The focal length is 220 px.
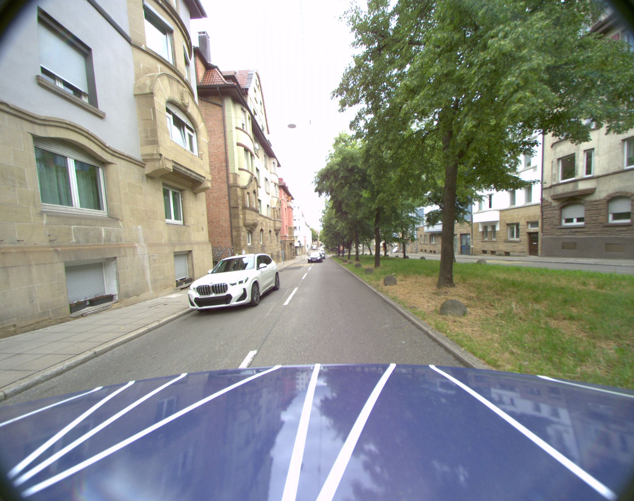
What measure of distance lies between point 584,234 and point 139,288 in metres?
26.3

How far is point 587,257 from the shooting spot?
15.5 meters

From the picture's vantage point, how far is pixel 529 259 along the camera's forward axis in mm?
19596

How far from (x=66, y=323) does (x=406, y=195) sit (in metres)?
10.1

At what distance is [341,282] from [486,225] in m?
22.4

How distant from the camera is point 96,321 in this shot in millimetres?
6188

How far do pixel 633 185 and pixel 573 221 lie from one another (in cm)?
400

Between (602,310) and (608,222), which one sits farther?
(608,222)

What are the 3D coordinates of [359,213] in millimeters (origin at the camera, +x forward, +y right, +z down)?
(11863, 2183, -2124)

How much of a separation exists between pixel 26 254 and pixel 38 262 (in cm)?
24

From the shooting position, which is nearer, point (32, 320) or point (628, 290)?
point (32, 320)

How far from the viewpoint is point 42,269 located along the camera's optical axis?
5.17 meters

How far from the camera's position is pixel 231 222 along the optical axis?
17716 millimetres

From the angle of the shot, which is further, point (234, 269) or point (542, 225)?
point (542, 225)

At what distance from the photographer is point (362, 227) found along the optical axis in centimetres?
2250

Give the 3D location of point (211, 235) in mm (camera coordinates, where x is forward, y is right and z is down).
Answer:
(17830, -8567, -1356)

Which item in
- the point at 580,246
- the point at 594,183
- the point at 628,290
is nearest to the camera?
the point at 628,290

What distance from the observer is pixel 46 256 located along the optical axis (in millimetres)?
5252

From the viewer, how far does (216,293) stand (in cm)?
591

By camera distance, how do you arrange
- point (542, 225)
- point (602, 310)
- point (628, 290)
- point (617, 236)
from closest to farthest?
point (602, 310) < point (628, 290) < point (617, 236) < point (542, 225)

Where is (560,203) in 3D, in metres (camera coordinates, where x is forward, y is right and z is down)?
(17.10, 18.61, -3.78)

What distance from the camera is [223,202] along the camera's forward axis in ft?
57.8

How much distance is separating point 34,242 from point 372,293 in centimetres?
933
